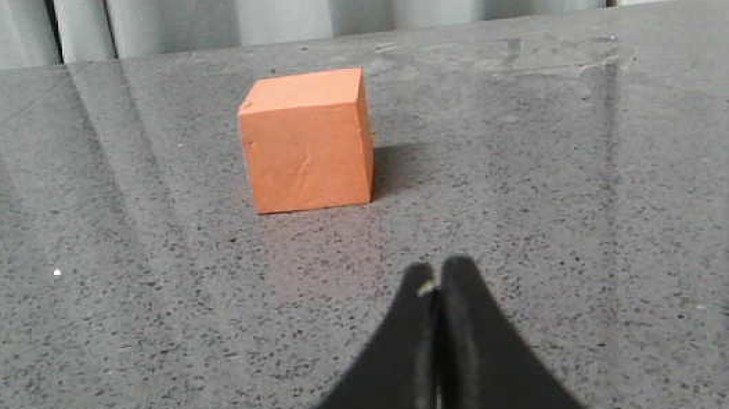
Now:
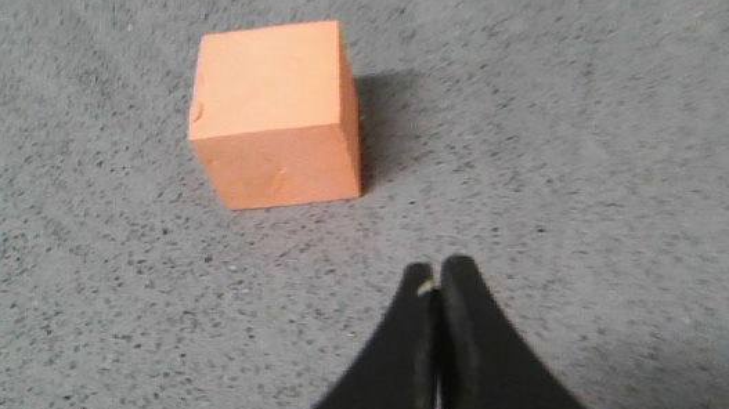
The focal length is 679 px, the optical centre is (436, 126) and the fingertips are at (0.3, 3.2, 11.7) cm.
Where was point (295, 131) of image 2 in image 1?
[320, 109]
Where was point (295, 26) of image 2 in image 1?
[329, 72]
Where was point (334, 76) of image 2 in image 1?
[354, 85]
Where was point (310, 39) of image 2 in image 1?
[339, 75]
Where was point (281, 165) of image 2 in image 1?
[306, 152]
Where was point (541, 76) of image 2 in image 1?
[528, 139]
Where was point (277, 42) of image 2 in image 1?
[314, 77]
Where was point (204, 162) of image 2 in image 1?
[244, 150]
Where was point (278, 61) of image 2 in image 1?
[313, 84]
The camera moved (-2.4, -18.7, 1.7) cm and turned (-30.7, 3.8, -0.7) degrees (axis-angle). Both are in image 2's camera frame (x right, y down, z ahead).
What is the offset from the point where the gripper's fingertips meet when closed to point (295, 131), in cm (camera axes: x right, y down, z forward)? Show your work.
Match in image 1: (320, 109)
Lens distortion: small
With the camera's turn undone = (320, 109) rotated by (30.7, -3.8, 0.7) degrees = (249, -307)
Parallax in y = -307 − 131 = -438 px
Pixels from centre = -307 − 126 = -433 px
Depth = (focal length × move down − pixels from centre × move ahead) / parallax = (679 × (-18.7) − (-433) × 1.7) / (-438) = (-12697.3 − (-736.1)) / (-438) = -11961.2 / (-438) = 27.3 cm
Right of the camera = (x − centre x) × depth / focal length = (295 − 436) × 27.3 / 679 = -5.7 cm
Down from the camera = (y − centre y) × depth / focal length = (131 − 126) × 27.3 / 679 = 0.2 cm
From the fingertips = (right, down, depth) − fingertips = (-5.7, 0.2, 27.3) − (0.3, 3.2, 11.7) = (-6.0, -3.0, 15.6) cm
Between the fingers? no
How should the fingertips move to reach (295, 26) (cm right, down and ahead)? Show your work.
Match in image 1: (329, 72)
Lens distortion: small
With the camera's turn undone = (329, 72) rotated by (30.7, -3.8, 0.7) degrees = (255, -360)
Parallax in y = -360 − 26 = -386 px
Pixels from centre = -360 − 126 = -486 px
Depth = (focal length × move down − pixels from centre × move ahead) / parallax = (679 × (-18.7) − (-486) × 1.7) / (-386) = (-12697.3 − (-826.2)) / (-386) = -11871.1 / (-386) = 30.8 cm
Right of the camera = (x − centre x) × depth / focal length = (295 − 436) × 30.8 / 679 = -6.4 cm
Down from the camera = (y − centre y) × depth / focal length = (26 − 126) × 30.8 / 679 = -4.5 cm
From the fingertips = (right, down, depth) − fingertips = (-6.4, -4.5, 30.8) − (0.3, 3.2, 11.7) = (-6.7, -7.7, 19.1) cm
Between the fingers? no
